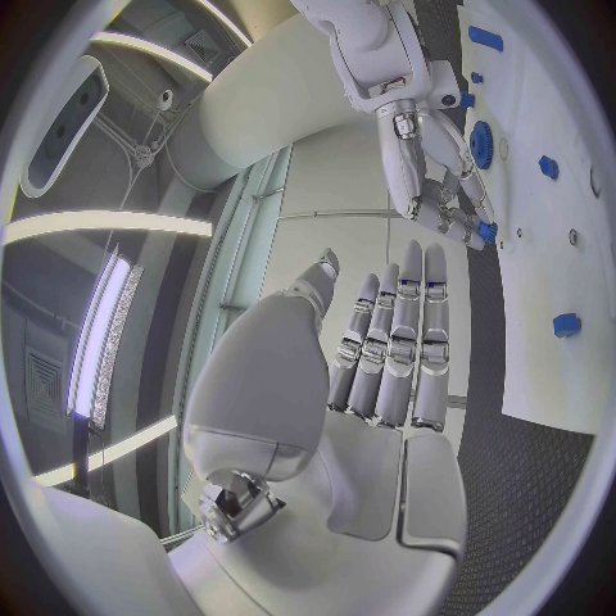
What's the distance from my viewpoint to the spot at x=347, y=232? Roughly 116.3 cm.
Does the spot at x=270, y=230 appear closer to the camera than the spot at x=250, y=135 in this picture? No
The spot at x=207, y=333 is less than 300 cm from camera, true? Yes
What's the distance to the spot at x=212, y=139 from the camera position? Roughly 109.1 cm.
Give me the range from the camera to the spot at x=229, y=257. Close to 165.8 cm.
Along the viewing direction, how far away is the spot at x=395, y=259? It's roughly 98.6 cm from the lens.
